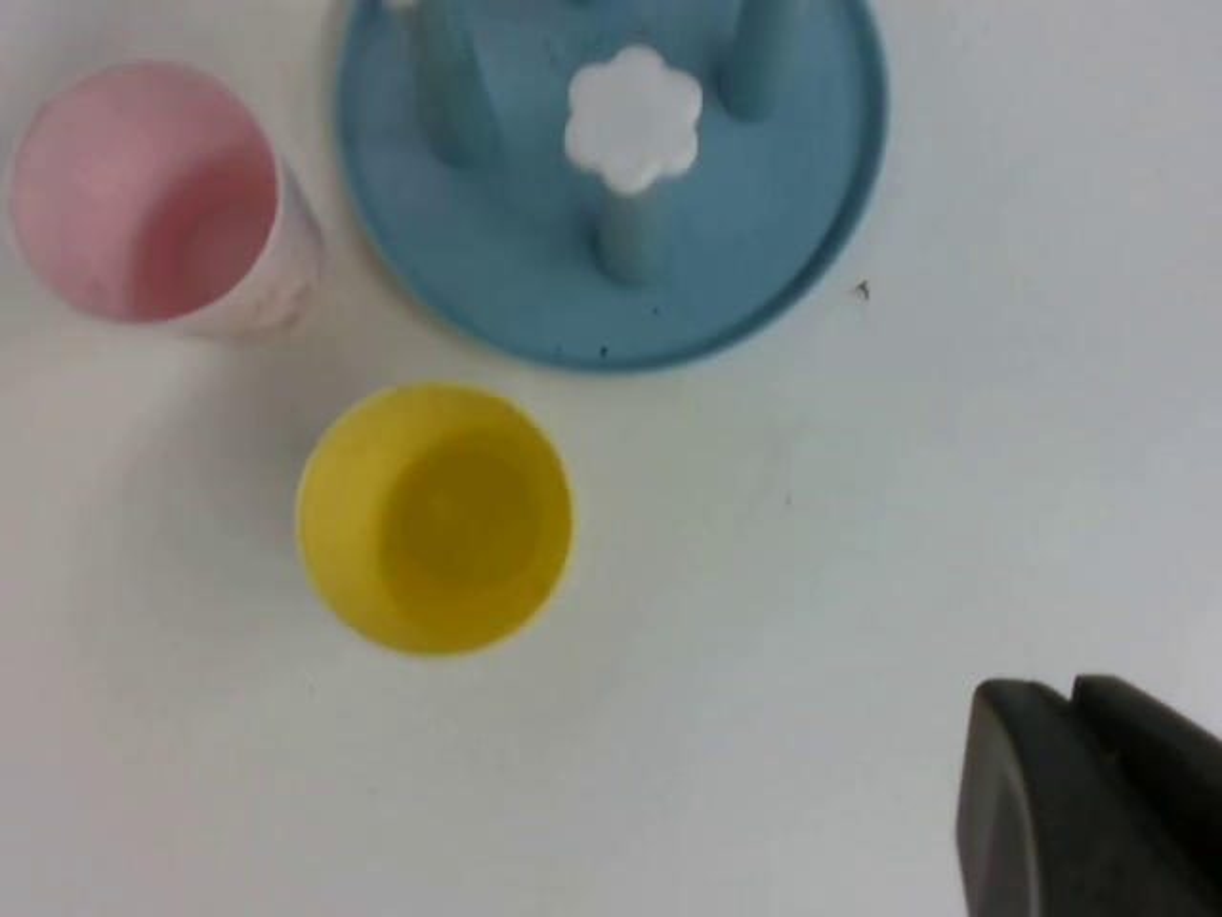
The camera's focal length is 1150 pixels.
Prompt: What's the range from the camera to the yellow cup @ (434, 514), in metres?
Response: 0.407 metres.

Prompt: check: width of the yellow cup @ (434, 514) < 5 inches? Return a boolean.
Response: True

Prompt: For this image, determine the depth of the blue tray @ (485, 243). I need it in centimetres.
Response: 41.8 centimetres.

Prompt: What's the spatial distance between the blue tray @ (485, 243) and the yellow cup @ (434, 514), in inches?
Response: 3.9 inches.

